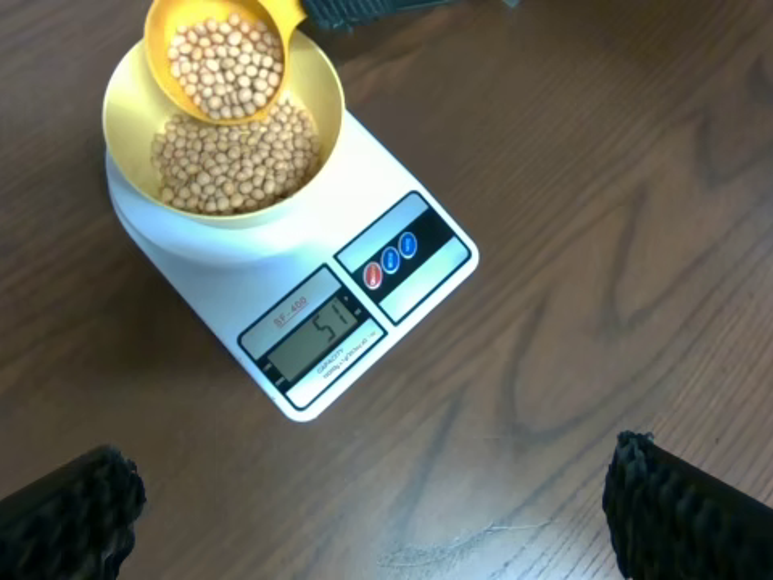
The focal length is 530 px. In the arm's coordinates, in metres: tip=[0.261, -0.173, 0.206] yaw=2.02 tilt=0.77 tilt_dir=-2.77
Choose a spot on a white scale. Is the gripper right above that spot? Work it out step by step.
White scale: at (311, 287)
Where the gripper would land: (342, 464)
Error right in the picture ≈ -0.022 m
Error up in the picture ≈ 0.097 m
Picture right, in the arm's axes = (cos(yaw), sin(yaw)) = (cos(2.02), sin(2.02)) = (-0.434, 0.901)
Picture up, in the arm's axes = (-sin(yaw), cos(yaw)) = (-0.901, -0.434)
Move = error right × picture right + error up × picture up = -0.022 × (-0.434, 0.901) + 0.097 × (-0.901, -0.434) = (-0.078, -0.062) m
Target = tip + move = (0.261, -0.173) + (-0.078, -0.062) = (0.183, -0.235) m
Length of the move = √((-0.078)² + (-0.062)²) = 0.100 m
Lined up (within 0.02 m)? 0.100 ≥ 0.02, so no
